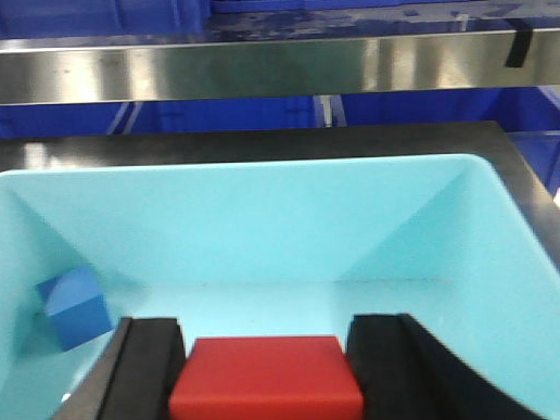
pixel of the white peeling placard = not in view
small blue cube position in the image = (x=74, y=305)
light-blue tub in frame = Y
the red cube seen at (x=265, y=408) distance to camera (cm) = 9.2
